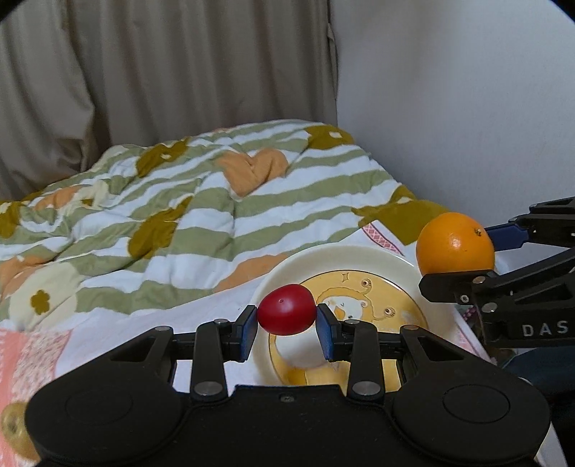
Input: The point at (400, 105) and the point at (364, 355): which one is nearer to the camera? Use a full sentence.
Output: Between the point at (400, 105) and the point at (364, 355), the lens is nearest to the point at (364, 355).
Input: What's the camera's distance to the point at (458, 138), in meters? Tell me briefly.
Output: The point at (458, 138) is at a depth of 0.612 meters.
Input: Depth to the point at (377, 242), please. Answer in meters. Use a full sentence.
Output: The range from the camera to the point at (377, 242) is 0.344 meters.
